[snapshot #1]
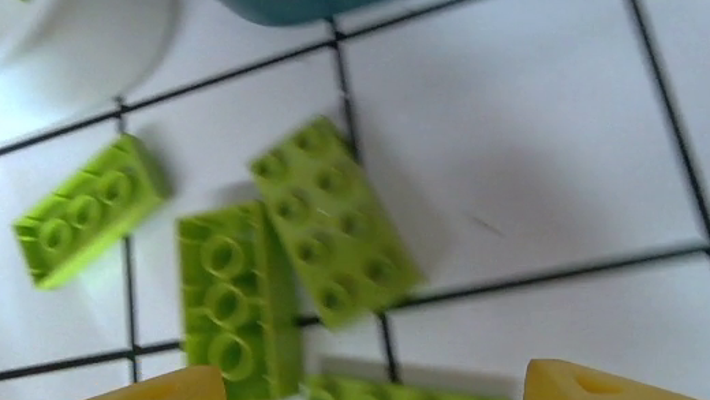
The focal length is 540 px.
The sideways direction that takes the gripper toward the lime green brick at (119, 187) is left.
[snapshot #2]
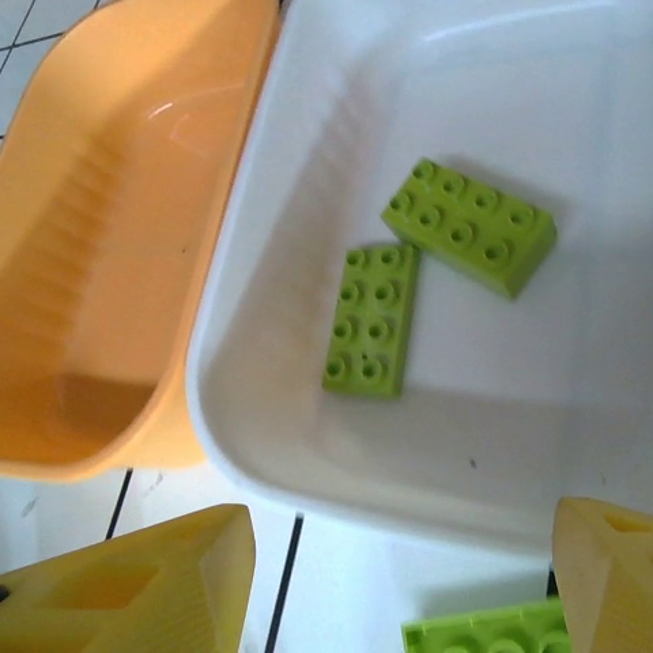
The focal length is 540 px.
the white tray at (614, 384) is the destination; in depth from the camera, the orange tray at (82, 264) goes closer
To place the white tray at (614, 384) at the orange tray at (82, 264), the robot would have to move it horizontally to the left in the image.
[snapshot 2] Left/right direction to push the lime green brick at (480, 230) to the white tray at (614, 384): right.
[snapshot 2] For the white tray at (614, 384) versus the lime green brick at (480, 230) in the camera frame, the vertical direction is down.
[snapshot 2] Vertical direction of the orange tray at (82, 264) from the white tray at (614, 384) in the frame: up
